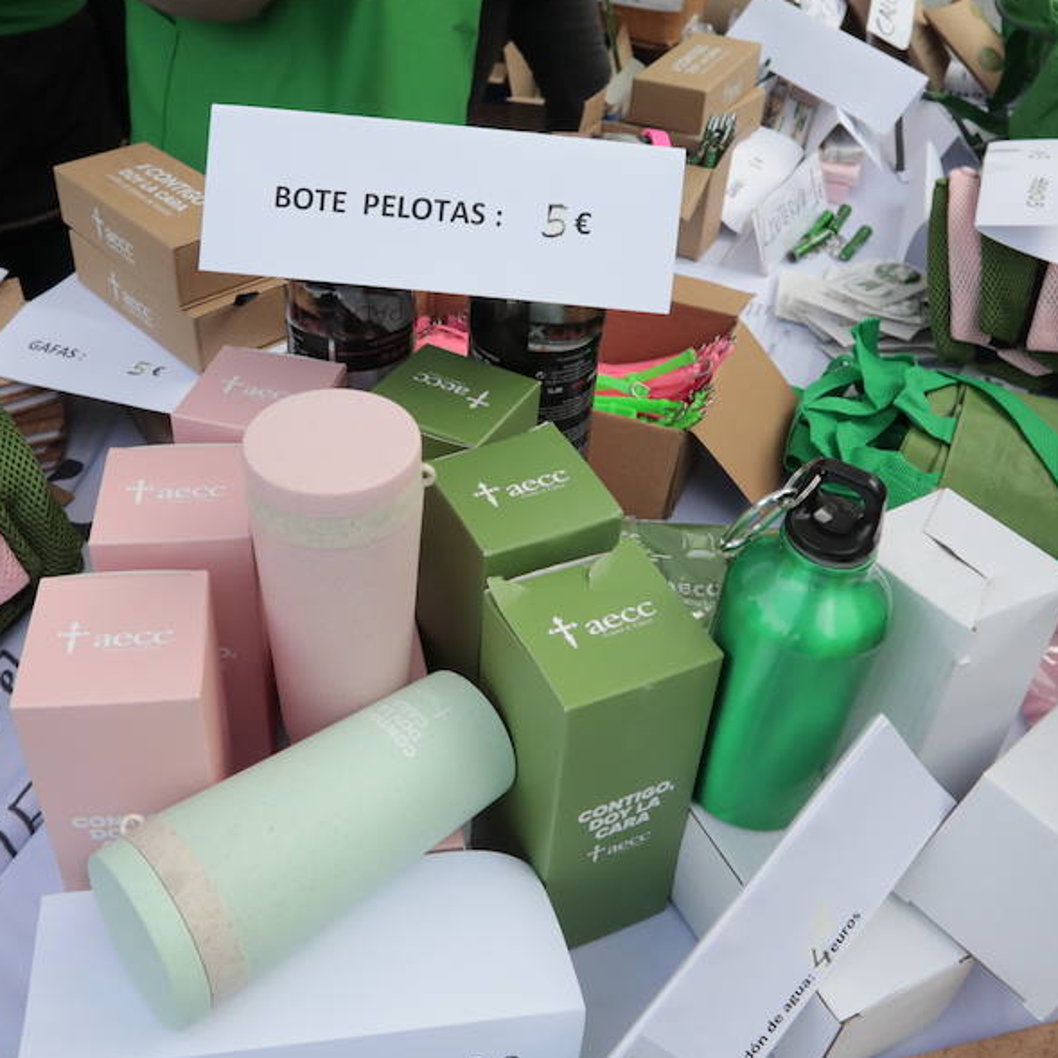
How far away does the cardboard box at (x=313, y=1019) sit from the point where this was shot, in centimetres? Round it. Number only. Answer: 51
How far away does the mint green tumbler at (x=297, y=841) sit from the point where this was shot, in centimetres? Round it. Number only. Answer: 50
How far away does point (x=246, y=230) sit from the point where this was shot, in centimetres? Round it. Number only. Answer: 63
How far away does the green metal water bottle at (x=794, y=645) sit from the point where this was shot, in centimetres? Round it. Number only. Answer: 52
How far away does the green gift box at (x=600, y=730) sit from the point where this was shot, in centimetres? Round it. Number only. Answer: 51
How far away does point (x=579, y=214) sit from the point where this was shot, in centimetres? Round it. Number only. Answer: 61
